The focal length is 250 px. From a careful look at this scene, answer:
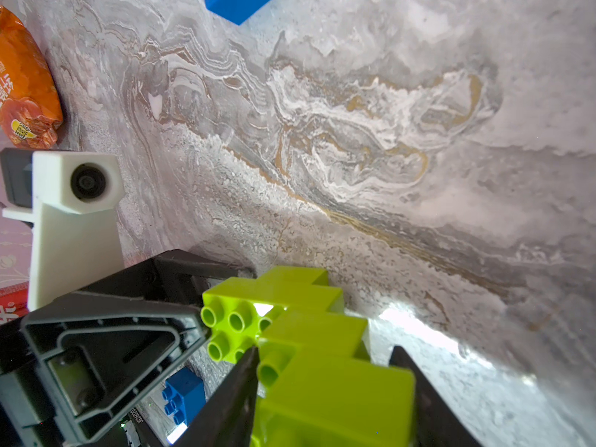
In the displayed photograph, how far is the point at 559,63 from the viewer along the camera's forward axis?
65 mm

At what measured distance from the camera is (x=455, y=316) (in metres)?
0.096

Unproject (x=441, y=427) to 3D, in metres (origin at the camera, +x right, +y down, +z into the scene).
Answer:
(0.036, 0.047, 0.060)

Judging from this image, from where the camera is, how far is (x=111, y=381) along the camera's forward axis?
0.138 m

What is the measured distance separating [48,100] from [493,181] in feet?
1.484

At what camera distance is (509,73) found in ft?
0.237

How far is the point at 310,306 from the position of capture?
3.87 inches

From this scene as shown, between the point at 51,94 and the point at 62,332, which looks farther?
the point at 51,94

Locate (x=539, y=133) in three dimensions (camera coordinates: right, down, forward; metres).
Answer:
(0.075, -0.026, 0.070)

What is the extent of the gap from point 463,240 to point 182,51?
0.646ft

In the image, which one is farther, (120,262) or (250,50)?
(120,262)

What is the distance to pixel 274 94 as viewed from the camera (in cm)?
13.1

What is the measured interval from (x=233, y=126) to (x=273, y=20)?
5.7 centimetres

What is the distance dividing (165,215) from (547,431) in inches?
10.32

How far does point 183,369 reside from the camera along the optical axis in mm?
261

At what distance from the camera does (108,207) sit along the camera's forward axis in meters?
0.167

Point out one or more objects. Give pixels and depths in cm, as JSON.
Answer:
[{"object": "blue brick", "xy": [183, 394], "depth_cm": 23.6}]

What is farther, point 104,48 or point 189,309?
point 104,48
